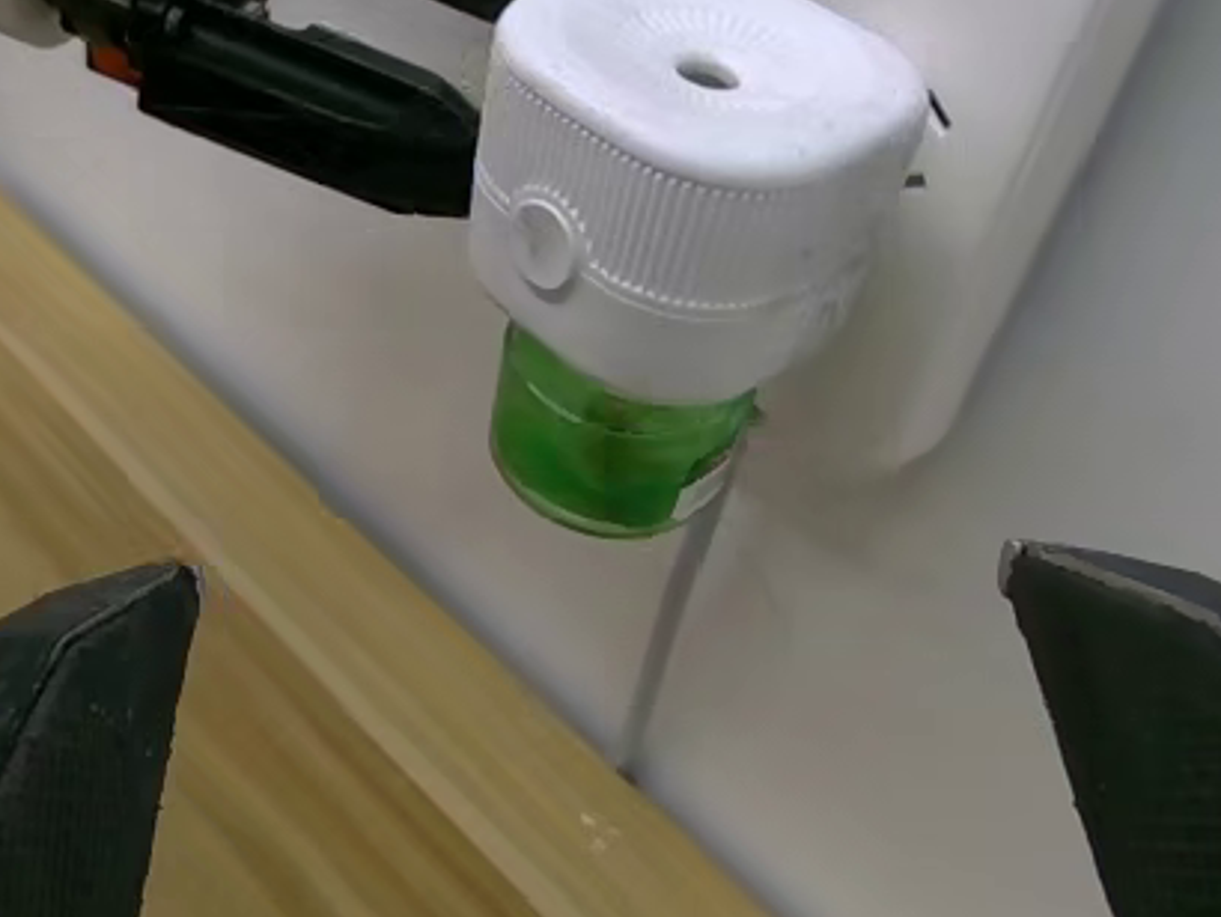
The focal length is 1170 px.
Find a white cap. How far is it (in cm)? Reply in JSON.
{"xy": [698, 135], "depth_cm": 14.7}
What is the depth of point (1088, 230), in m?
0.211
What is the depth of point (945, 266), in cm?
19.8
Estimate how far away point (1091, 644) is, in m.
0.091
